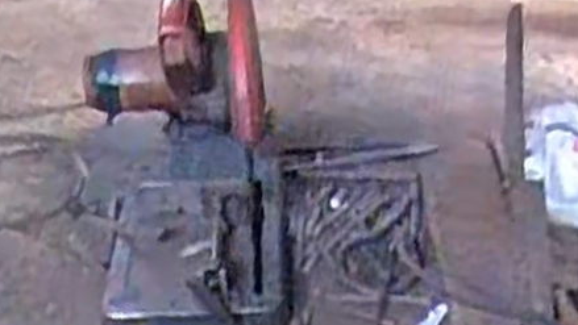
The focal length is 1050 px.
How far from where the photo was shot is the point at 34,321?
1500 mm

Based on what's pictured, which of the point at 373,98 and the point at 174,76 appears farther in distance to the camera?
the point at 373,98

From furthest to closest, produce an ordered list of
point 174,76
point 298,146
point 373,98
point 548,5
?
point 548,5, point 373,98, point 298,146, point 174,76

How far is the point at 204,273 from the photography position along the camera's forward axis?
1383 mm

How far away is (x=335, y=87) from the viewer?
207.7 centimetres

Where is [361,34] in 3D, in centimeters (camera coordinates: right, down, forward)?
(15.7, -27.8, 230.4)

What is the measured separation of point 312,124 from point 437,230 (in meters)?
0.42

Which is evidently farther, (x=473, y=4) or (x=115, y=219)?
(x=473, y=4)

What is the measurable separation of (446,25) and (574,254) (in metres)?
1.00

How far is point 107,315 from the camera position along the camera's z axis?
4.715 feet

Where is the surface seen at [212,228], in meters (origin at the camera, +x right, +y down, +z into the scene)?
(-0.112, 0.096, 1.530)

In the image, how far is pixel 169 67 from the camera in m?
1.33

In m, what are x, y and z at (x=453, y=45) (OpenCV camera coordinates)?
(0.354, -0.254, 2.308)

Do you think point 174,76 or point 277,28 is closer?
point 174,76

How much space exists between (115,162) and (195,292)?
21.72 inches

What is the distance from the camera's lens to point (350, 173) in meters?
1.77

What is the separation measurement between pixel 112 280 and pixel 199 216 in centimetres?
15.7

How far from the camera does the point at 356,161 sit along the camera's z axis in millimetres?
1801

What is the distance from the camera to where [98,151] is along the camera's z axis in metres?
1.90

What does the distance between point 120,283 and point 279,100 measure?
66.1cm

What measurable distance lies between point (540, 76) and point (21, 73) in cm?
104.5

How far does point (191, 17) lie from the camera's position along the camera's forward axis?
4.531 ft

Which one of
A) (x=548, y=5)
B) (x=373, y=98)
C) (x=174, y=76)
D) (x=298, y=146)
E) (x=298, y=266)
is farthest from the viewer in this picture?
(x=548, y=5)
